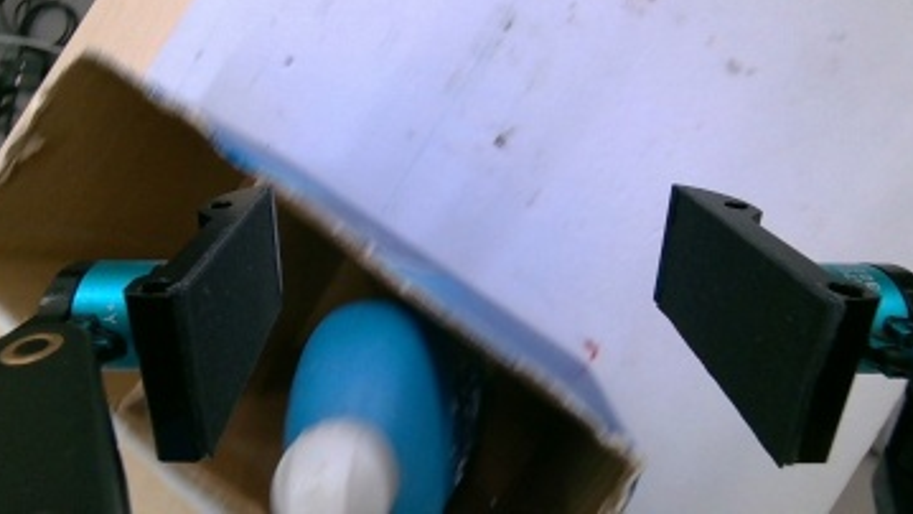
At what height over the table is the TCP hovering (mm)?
229

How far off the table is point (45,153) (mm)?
151

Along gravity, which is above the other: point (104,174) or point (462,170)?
point (104,174)

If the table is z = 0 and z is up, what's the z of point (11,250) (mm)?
139

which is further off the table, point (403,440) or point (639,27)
point (403,440)

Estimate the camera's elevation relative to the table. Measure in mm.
342

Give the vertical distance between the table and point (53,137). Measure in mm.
153

